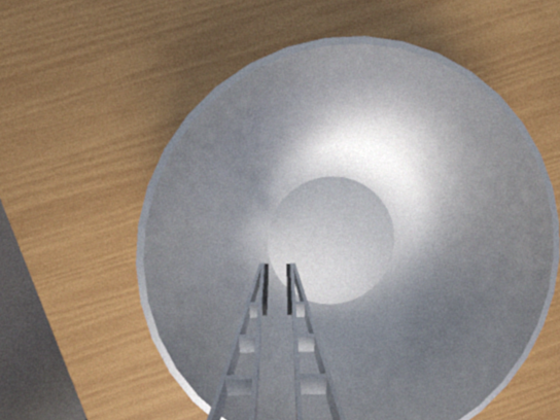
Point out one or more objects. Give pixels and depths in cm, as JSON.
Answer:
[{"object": "bowl", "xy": [369, 235], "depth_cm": 19.8}]

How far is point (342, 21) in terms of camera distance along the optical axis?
0.192m

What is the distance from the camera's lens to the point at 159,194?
0.458ft

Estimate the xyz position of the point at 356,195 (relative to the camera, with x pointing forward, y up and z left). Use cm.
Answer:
(19.6, 0.9, -4.6)

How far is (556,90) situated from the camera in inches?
8.02

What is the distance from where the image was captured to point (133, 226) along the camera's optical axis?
0.193 metres

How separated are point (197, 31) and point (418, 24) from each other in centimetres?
12.8

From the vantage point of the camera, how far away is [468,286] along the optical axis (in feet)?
0.592

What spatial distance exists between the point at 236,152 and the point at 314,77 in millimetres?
52

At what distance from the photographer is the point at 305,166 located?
0.627 feet

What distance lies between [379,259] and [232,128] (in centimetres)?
11.6

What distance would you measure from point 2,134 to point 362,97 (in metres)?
0.195

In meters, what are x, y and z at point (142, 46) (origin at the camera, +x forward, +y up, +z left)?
(0.186, 0.090, 0.076)

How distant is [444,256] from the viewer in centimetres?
19.0

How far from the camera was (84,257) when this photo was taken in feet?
0.630
